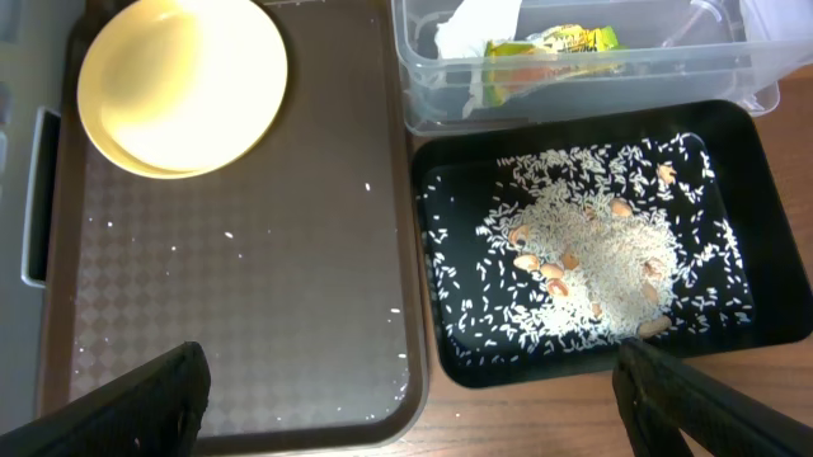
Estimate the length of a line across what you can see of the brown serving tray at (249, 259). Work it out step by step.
Actual size: about 30.0 cm
Edges: (52, 227), (413, 227)
Size in pixels = 413 - 52 = 361 px
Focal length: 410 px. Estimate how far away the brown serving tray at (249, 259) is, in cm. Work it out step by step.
Depth = focal length * actual size / size in pixels = 410 * 30.0 / 361 = 34.1 cm
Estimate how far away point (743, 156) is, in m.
0.326
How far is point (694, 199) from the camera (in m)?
0.344
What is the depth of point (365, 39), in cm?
38.2
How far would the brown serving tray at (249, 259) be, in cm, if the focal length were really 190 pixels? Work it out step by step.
Depth = focal length * actual size / size in pixels = 190 * 30.0 / 361 = 15.8 cm
